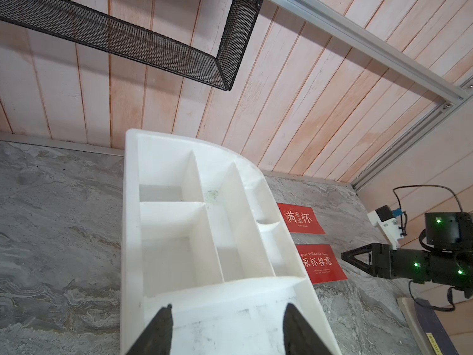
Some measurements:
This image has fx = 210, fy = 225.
Report fingertip-to-organizer at 210,258 range. Answer in centimetres. No need to be exact. Just the number.
7
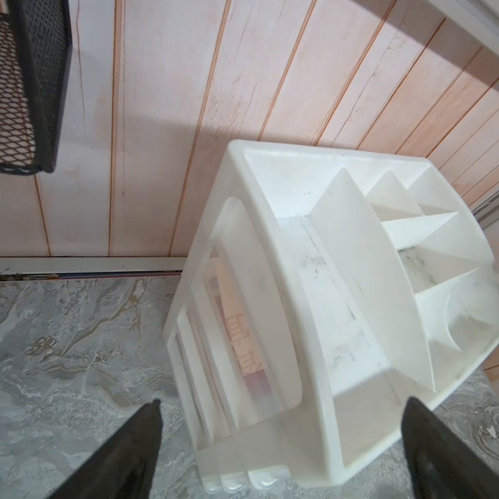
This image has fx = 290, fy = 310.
Report fingertip-to-white organizer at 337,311 range. Answer in centimetres. No need to be exact. Just the number.
15
